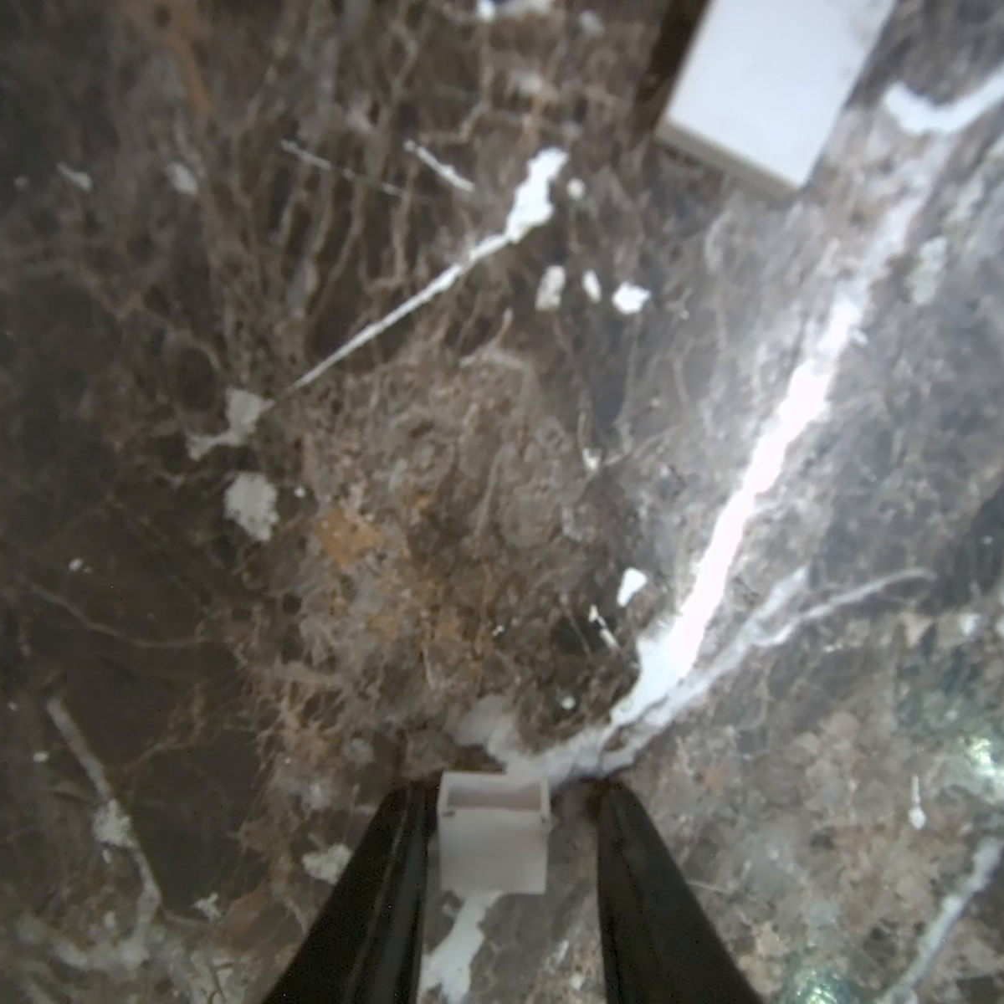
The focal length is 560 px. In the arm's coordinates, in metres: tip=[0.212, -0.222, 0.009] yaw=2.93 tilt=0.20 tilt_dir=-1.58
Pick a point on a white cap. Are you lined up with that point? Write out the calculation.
White cap: at (494, 836)
Where the gripper would land: (508, 820)
Offset right in the image ≈ -0.002 m
Offset up in the image ≈ -0.004 m
Image right, in the arm's axes = (cos(yaw), sin(yaw)) = (cos(2.93), sin(2.93)) = (-0.978, 0.210)
Image up, in the arm's axes = (-sin(yaw), cos(yaw)) = (-0.210, -0.978)
Move = offset right × image right + offset up × image up = -0.002 × (-0.978, 0.210) + (-0.004) × (-0.210, -0.978) = (0.003, 0.003) m
Target = tip + move = (0.212, -0.222) + (0.003, 0.003) = (0.215, -0.219) m
Distance to move = √(0.003² + 0.003²) = 0.004 m
Lined up (within 0.02 m)? 0.004 < 0.02, so yes
